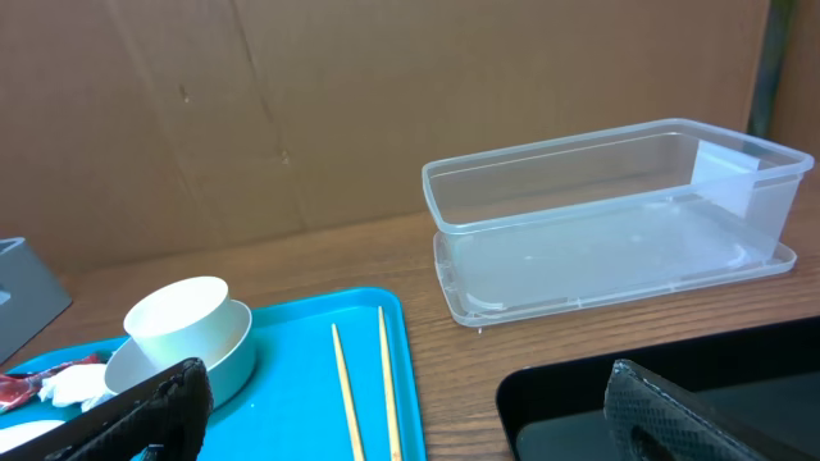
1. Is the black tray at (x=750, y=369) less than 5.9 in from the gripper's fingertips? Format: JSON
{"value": false}
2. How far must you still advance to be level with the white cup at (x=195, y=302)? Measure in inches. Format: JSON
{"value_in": 8.6}
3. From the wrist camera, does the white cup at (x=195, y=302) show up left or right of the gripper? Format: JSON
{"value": "left"}
